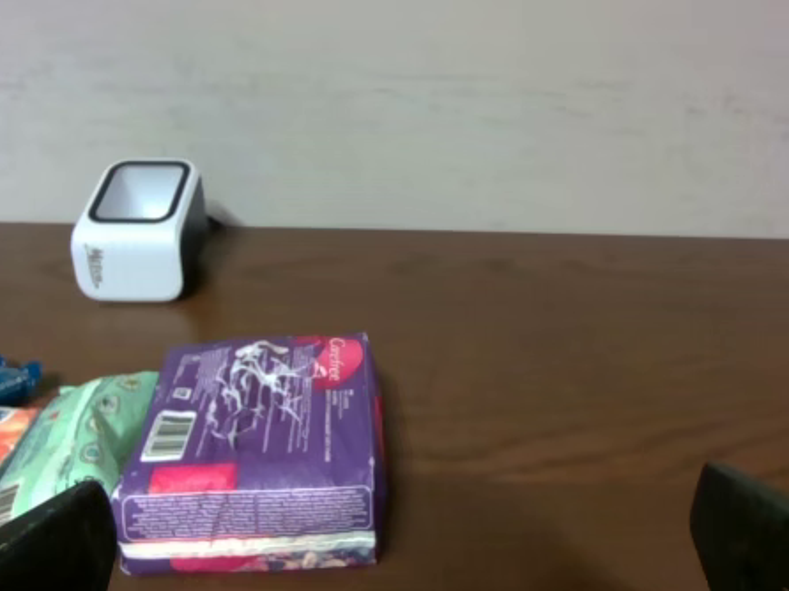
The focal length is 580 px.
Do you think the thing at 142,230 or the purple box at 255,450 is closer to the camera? The purple box
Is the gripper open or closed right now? The gripper is open, with its two dark fingers wide apart.
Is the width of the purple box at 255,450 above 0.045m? Yes
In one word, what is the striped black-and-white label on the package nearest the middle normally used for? Scanning
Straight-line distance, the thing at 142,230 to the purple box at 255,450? About 0.266m
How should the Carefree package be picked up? Gently by its sides, without squeezing hard.
